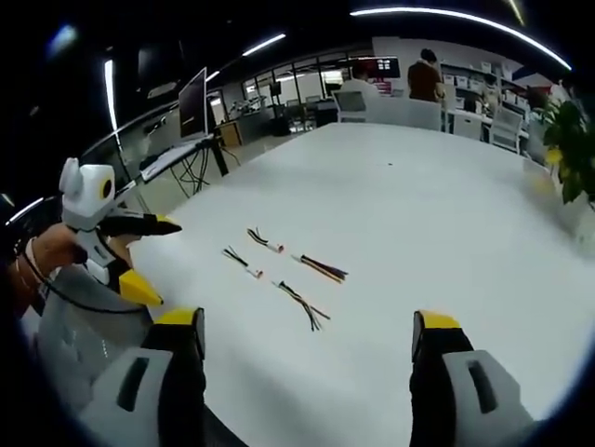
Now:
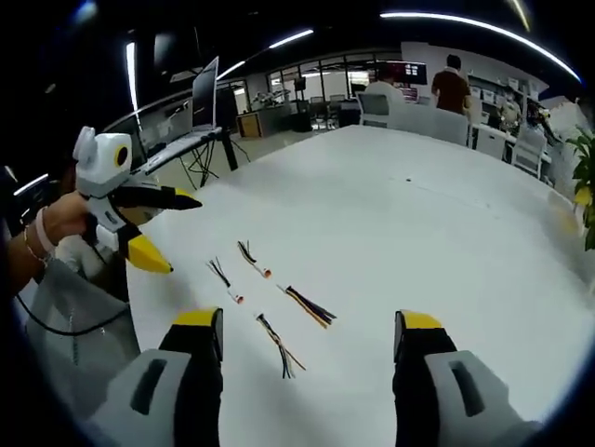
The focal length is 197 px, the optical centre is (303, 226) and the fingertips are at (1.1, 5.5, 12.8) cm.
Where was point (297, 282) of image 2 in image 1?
[308, 251]
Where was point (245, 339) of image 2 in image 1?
[271, 304]
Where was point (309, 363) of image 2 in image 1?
[332, 313]
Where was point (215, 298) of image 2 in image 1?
[234, 278]
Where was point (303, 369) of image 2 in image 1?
[327, 318]
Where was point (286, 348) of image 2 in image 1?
[310, 305]
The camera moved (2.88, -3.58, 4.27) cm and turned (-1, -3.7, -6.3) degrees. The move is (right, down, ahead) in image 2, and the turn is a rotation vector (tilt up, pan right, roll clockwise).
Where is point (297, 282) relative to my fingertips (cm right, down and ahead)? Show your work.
In image 1: (308, 251)
Lens distortion: small
Without the rotation = (308, 251) rotated by (1, 3.7, 6.3) degrees = (318, 249)
Shift in y = 249 - 282 = -33 px
Pixels from centre = 249 - 226 = 23 px
Depth = (focal length * move down - pixels from centre * move ahead) / shift = (197 * (-3.58) - 23 * 4.27) / (-33) = (-705.26 - 98.21) / (-33) = -803.47 / (-33) = 24.3 cm
Right of the camera = (x - centre x) * depth / focal length = (297 - 303) * 24.3 / 197 = -0.7 cm
Down from the camera = (y - centre y) * depth / focal length = (282 - 226) * 24.3 / 197 = 6.9 cm
Offset = (right, down, depth) - fingertips = (-0.7, 6.9, 24.3) - (1.1, 5.5, 12.8) = (-1.8, 1.4, 11.5) cm
Would closing now pinch that exact spot? no
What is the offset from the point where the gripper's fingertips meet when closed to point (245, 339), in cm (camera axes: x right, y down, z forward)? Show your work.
In image 1: (271, 304)
Lens distortion: too large to triangulate
Depth by eye: about 18.1 cm
Right of the camera: about -6.2 cm
Down from the camera: about 12.1 cm
Offset = (right, down, depth) - fingertips = (-6.2, 12.1, 18.1) - (1.1, 5.5, 12.8) = (-7.3, 6.6, 5.3) cm
Would closing now pinch that exact spot? no
